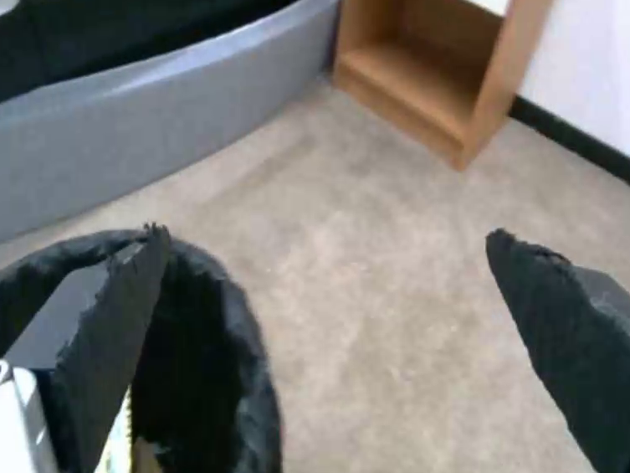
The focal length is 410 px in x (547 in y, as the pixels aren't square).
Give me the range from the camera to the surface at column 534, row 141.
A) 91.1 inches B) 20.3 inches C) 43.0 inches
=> C
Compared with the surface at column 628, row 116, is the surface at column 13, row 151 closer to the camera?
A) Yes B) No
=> A
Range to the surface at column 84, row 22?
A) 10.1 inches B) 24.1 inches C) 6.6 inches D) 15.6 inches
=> B
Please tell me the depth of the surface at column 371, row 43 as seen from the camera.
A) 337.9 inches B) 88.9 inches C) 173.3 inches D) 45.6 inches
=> D
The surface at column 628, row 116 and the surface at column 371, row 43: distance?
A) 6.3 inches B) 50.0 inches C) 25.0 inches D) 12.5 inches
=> C
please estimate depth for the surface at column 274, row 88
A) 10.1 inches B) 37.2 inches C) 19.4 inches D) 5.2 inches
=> B
